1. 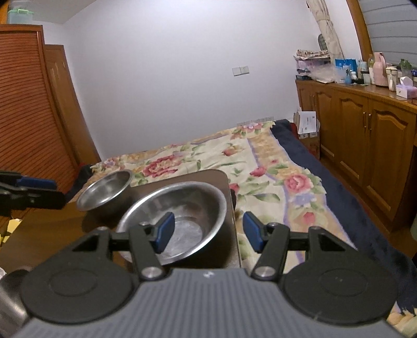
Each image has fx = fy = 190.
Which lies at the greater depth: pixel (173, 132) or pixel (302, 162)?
pixel (173, 132)
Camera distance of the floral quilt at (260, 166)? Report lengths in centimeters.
85.9 centimetres
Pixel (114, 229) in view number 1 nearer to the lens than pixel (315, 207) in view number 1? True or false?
true
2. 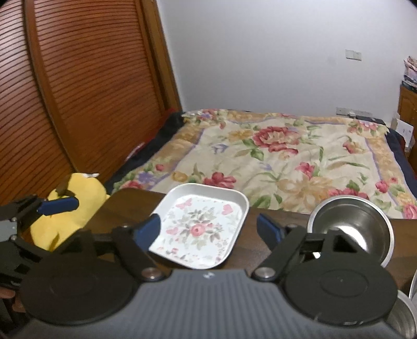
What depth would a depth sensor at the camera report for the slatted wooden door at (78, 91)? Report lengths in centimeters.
64.5 centimetres
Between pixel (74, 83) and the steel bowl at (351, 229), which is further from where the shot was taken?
pixel (74, 83)
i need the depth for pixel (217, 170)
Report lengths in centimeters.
84.8 centimetres
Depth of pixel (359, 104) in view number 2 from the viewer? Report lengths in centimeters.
140.7 centimetres
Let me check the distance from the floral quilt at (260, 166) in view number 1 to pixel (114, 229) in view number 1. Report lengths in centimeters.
71.4 centimetres
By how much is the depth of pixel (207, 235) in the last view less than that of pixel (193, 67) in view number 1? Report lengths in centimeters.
150.6 centimetres
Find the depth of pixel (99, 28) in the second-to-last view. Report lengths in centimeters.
149.5 centimetres
